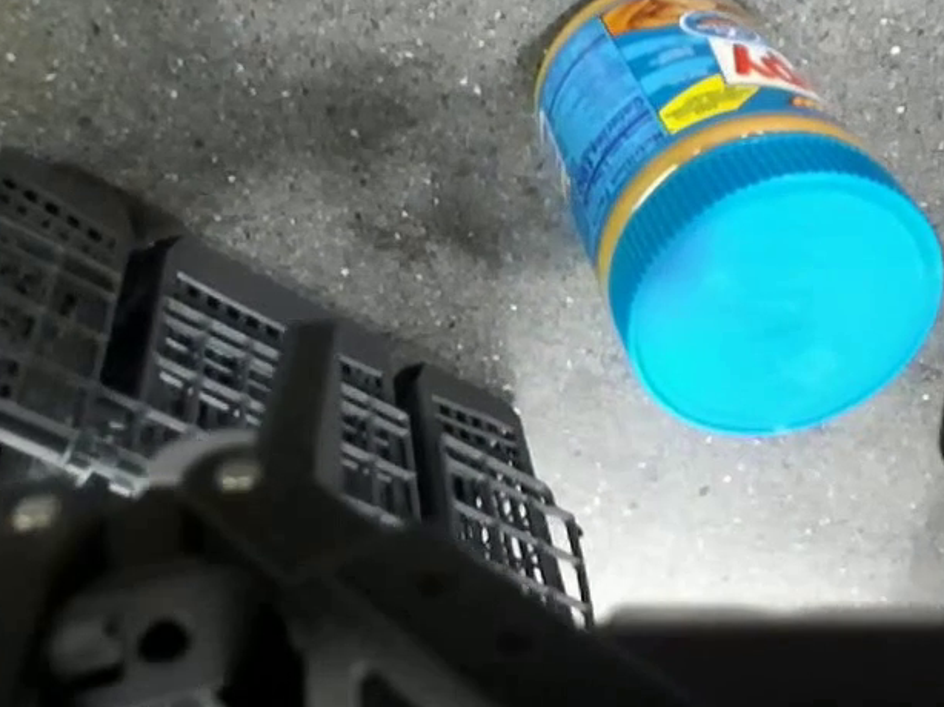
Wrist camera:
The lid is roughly 0.07 m across.
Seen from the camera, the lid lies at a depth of 0.24 m.
